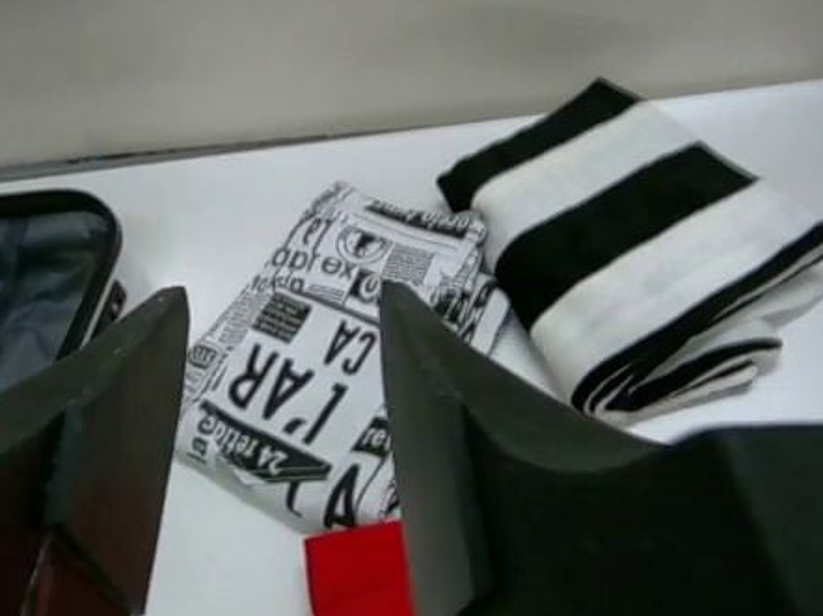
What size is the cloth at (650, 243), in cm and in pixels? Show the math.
True span: about 20.8 cm
Opposite edges: (522, 321), (756, 180)
Span in the image = sqrt((756 - 522)^2 + (321 - 180)^2) = 273 px
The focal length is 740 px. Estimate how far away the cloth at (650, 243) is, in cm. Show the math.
Distance = focal length * true span / span in the image = 740 * 20.8 / 273 = 56.4 cm
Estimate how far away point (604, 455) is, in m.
0.07
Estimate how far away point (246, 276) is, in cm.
69.6
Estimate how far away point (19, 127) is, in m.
0.88
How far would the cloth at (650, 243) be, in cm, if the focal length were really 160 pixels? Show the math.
Distance = focal length * true span / span in the image = 160 * 20.8 / 273 = 12.2 cm
